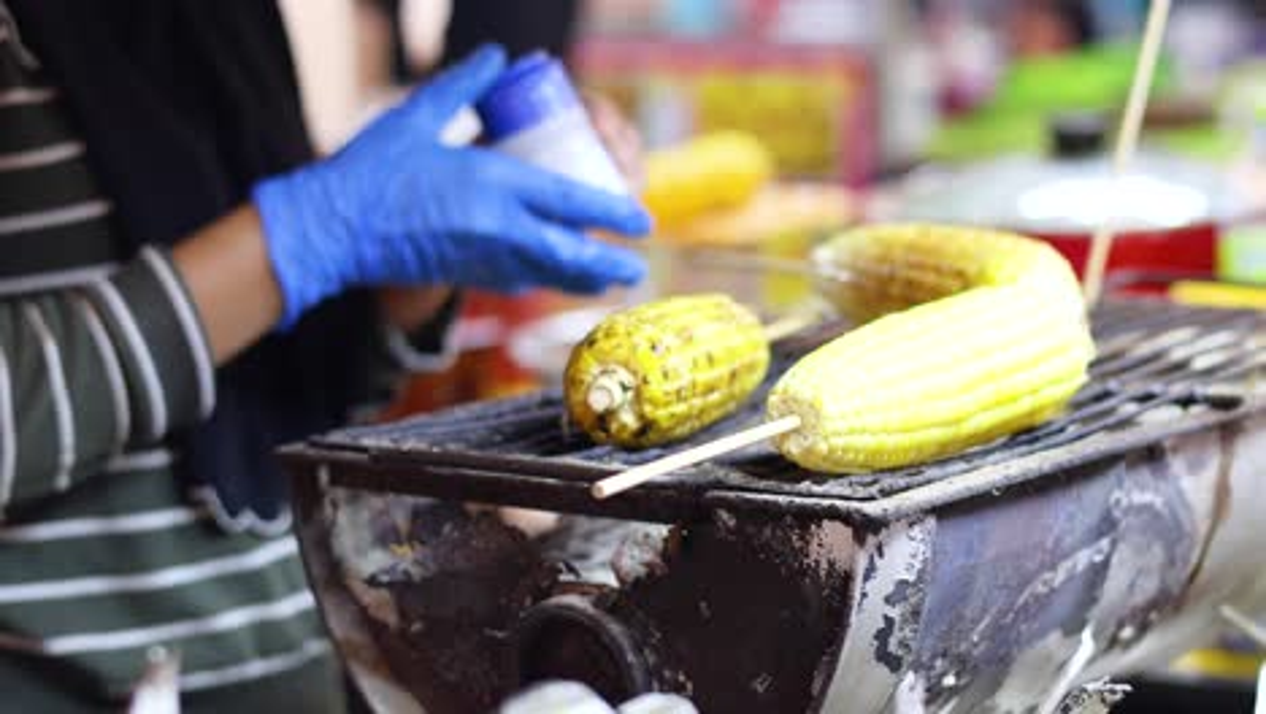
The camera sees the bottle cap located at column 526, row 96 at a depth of 147.0 cm.
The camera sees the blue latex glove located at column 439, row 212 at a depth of 149.6 cm.
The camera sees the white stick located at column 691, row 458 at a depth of 112.1 cm.
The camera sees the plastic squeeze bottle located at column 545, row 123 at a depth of 147.9 cm.
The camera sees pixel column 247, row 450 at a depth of 153.8 cm.
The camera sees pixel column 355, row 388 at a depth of 166.3 cm.
